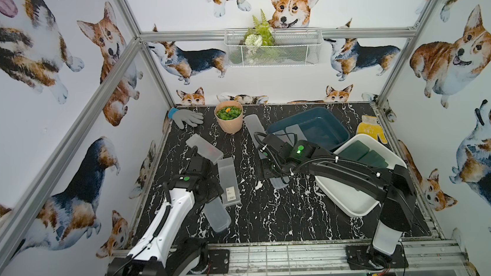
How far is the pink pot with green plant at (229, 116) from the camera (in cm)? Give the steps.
True span ≈ 16.3 cm
Opposite edges: (229, 100), (229, 133)
Apparent span = 133 - 100 = 33 px
Focal length ≈ 220 px
Depth = focal length · true span / apparent span = 220 · 16.3 / 33 = 108.7 cm
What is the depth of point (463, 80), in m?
0.765
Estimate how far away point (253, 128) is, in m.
1.125
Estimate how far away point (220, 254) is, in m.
0.763
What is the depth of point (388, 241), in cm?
59.0
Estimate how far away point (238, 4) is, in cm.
87.5
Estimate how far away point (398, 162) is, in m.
0.931
